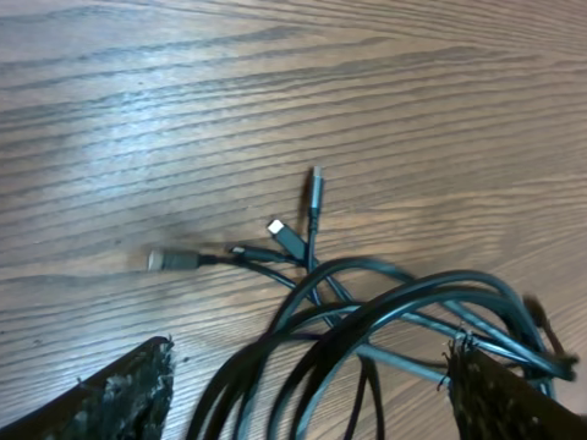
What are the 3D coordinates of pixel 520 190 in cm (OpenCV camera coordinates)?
(22.6, -3.0, 38.1)

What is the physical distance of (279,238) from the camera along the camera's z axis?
10.09 inches

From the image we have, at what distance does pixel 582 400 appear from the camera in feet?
1.757

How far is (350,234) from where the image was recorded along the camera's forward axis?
287 millimetres

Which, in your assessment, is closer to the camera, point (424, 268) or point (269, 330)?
point (269, 330)

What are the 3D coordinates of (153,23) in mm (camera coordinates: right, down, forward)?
(-71, -99, 205)

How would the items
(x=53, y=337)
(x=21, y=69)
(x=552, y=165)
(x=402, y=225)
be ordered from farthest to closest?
1. (x=552, y=165)
2. (x=402, y=225)
3. (x=53, y=337)
4. (x=21, y=69)

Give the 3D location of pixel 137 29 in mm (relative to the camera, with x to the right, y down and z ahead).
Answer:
(-77, -95, 202)

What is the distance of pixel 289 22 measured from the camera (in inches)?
9.40

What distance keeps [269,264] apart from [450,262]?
178mm

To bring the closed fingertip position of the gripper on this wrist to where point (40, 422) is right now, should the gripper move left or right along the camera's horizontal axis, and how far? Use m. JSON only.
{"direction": "left", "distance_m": 0.042}

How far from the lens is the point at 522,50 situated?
1.145ft

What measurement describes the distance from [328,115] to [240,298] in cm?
13.2

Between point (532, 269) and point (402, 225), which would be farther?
point (532, 269)

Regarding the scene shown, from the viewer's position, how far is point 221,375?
253 millimetres

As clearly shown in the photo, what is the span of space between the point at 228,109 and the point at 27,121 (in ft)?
0.314

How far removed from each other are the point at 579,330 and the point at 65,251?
1.911ft

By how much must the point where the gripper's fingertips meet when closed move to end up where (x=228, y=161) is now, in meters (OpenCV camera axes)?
(-0.043, -0.068, 0.140)

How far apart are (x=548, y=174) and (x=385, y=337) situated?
254 mm

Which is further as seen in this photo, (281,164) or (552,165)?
(552,165)

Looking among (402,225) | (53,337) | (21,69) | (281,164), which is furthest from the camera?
(402,225)

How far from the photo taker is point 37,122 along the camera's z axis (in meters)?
0.189

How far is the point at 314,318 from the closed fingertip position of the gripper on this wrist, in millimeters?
181

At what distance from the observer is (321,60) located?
25.3 cm

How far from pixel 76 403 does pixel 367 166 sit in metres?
0.247

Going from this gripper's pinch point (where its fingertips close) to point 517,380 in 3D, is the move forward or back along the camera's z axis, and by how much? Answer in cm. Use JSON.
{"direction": "back", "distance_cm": 2.5}

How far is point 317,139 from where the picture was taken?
0.261m
